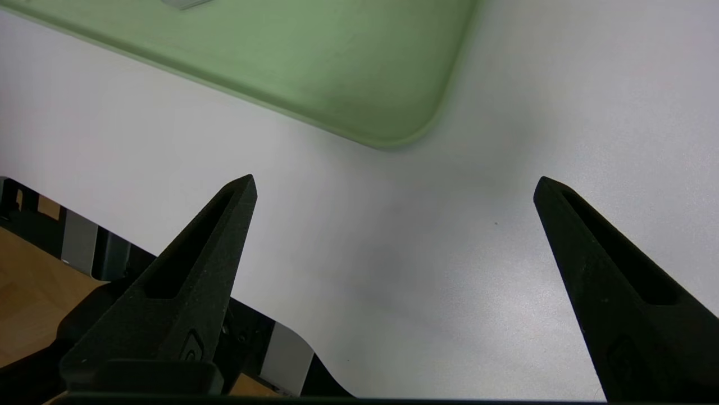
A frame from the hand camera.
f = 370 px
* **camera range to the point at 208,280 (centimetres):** 8.6
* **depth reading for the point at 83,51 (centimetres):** 27.1
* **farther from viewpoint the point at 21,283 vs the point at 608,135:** point at 21,283
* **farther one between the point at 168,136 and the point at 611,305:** point at 168,136
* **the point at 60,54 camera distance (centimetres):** 27.9
